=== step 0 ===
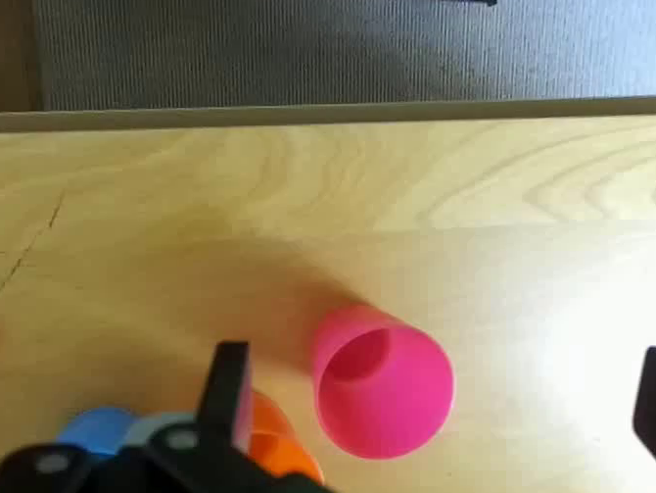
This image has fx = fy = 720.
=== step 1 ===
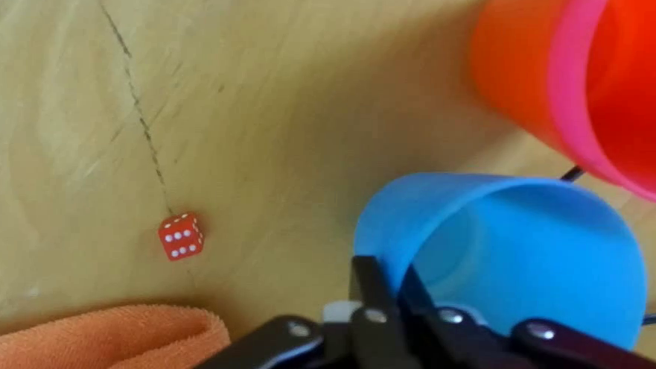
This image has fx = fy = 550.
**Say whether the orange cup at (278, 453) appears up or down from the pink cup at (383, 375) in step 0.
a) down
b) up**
a)

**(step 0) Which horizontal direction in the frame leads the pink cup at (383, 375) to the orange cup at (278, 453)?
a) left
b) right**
a)

